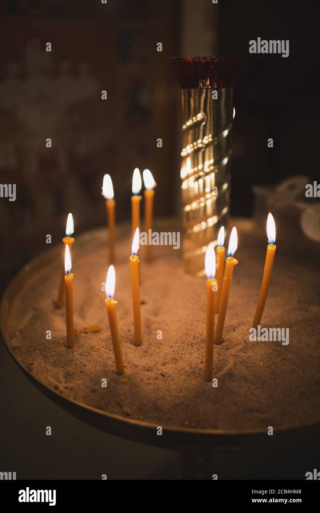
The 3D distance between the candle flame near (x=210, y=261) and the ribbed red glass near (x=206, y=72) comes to 22.8 centimeters.
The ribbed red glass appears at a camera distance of 67.1 centimeters.
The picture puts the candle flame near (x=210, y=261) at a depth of 54.8 centimeters.
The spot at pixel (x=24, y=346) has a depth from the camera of 64.4 centimeters.
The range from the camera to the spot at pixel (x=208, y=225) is 74.7 centimeters.
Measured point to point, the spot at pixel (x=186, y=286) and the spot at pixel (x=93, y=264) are 14.1 centimeters apart.
